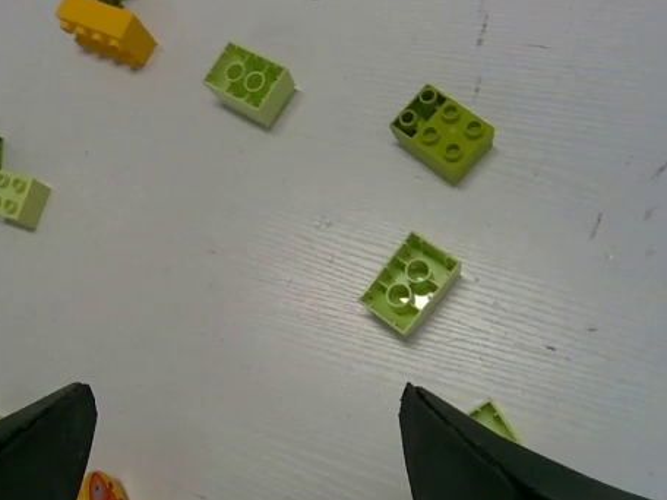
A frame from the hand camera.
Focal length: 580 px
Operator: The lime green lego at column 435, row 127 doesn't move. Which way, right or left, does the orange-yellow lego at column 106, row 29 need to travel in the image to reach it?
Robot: Right.
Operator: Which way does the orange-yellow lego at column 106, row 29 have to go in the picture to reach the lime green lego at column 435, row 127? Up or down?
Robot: Down.
